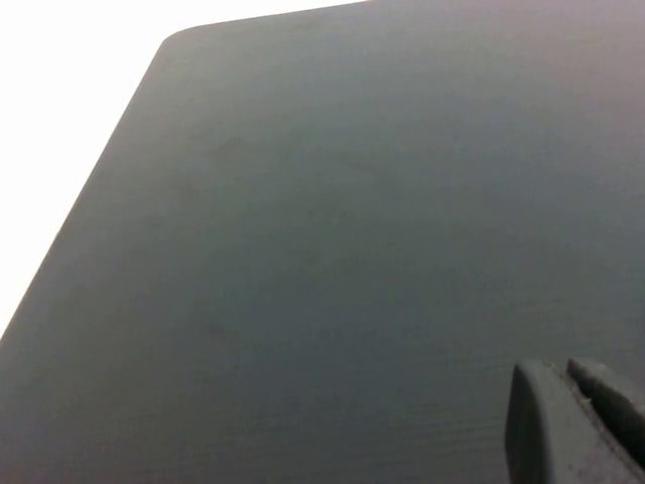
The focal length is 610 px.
In the real scene, the spot at pixel (537, 72) and the spot at pixel (188, 177) are separated by 24.4cm, point to point.
The camera sees the spot at pixel (537, 72) at a depth of 41.9cm.
Of the spot at pixel (473, 28) and the spot at pixel (297, 394), the one farther from the camera is the spot at pixel (473, 28).
Of the spot at pixel (217, 371) and the spot at pixel (581, 25), the shallower in depth is the spot at pixel (217, 371).
The segment joining the spot at pixel (581, 25) and the spot at pixel (217, 371) has a length of 40.1cm.
The front-to-back separation from the spot at pixel (504, 282) back to the spot at pixel (188, 177) is 11.5cm.
